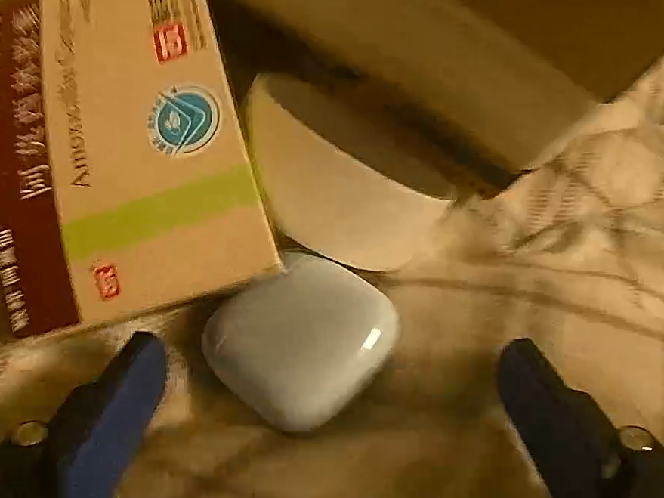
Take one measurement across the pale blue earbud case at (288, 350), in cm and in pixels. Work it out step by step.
True size ~ 4.9 cm
Opposite edges: (240, 399), (361, 277)
Apparent size = sqrt((361 - 240)**2 + (399 - 277)**2) = 172 px
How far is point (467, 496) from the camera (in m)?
0.087
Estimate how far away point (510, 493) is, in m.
0.086
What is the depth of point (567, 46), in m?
0.114
